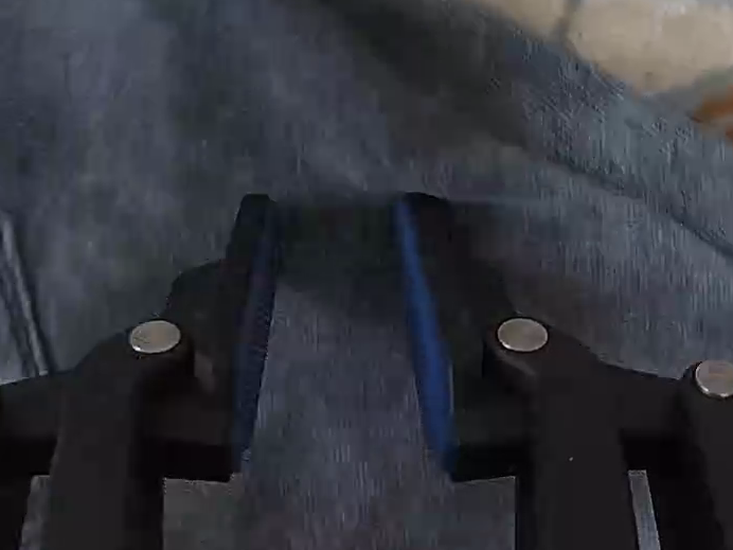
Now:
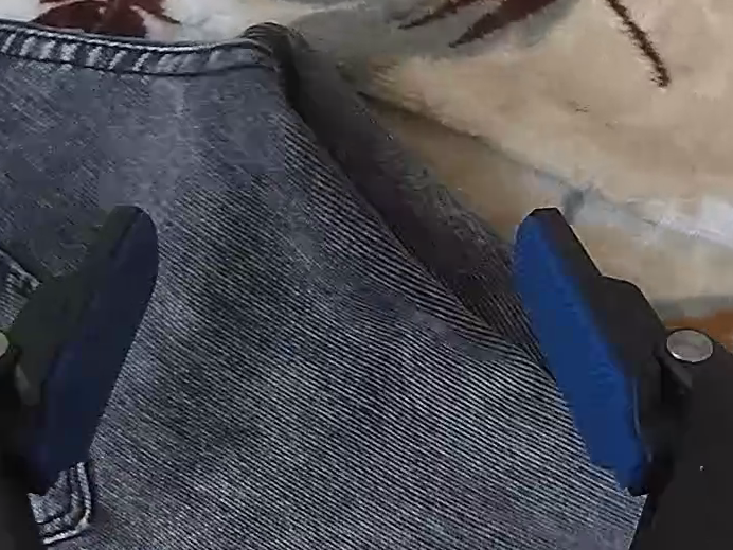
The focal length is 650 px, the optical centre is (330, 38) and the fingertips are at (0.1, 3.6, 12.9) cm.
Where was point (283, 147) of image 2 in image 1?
out of view
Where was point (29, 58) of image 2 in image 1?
out of view
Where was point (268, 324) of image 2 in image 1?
[255, 190]
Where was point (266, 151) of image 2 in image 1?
out of view
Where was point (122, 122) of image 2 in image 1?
out of view
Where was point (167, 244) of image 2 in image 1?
[119, 118]
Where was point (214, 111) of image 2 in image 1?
out of view
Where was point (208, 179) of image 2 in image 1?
[150, 28]
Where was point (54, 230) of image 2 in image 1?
out of view
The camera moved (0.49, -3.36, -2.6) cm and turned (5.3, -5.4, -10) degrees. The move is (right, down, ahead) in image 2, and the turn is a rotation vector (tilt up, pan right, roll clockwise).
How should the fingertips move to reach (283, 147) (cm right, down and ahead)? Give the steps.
Match in image 1: out of view, so can't triangulate
Depth ≈ 15.9 cm
Right of the camera = (x - centre x) * depth / focal length = (283 - 330) * 15.9 / 650 = -1.1 cm
Down from the camera = (y - centre y) * depth / focal length = (147 - 38) * 15.9 / 650 = 2.7 cm
From the fingertips = (right, down, depth) - fingertips = (-1.1, 2.7, 15.9) - (0.1, 3.6, 12.9) = (-1.2, -0.9, 3.0) cm
Is that point where the fingertips would close? no
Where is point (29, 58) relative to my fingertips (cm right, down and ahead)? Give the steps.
Match in image 1: out of view, so can't triangulate
Depth ≈ 19.5 cm
Right of the camera ≈ -9.8 cm
Down from the camera ≈ 0.7 cm
From the fingertips = (right, down, depth) - fingertips = (-9.8, 0.7, 19.5) - (0.1, 3.6, 12.9) = (-9.9, -2.9, 6.6) cm
Is that point where the fingertips would close? no
